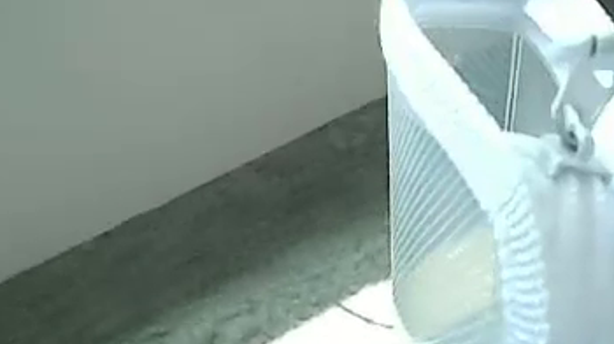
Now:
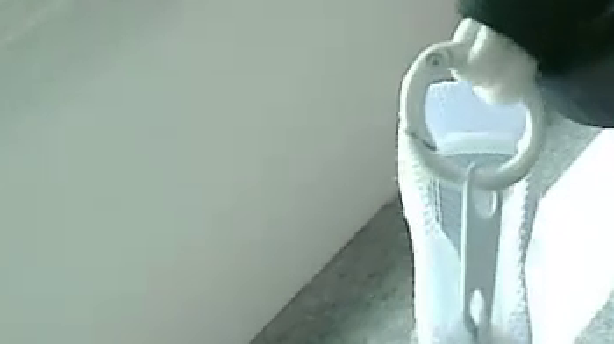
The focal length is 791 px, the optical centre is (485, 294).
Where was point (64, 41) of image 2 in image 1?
out of view
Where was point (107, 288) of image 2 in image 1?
[124, 45]
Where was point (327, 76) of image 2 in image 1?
out of view
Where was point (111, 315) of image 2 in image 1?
[119, 75]
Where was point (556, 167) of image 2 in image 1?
out of view
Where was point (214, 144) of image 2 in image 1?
out of view
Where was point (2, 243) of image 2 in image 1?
out of view
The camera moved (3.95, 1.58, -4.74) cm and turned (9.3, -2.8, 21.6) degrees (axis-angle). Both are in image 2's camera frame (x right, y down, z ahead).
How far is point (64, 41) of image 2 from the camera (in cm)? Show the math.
In image 1: out of view, so can't triangulate
Estimated depth ≈ 44.9 cm
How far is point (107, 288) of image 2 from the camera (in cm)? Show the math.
In image 1: (124, 45)
Lens distortion: small
With the camera's turn undone = (124, 45) rotated by (-9.3, 2.8, -21.6) degrees = (137, 316)
Parallax in x = 137 - 107 = 30 px
Pixels from centre = 137 - 485 = -348 px
Depth = (focal length · move right - pixels from centre · move ahead) / parallax = (791 · 3.95 - (-348) · (-4.74)) / 30 = (3124.45 - 1649.52) / 30 = 1474.93 / 30 = 49.2 cm
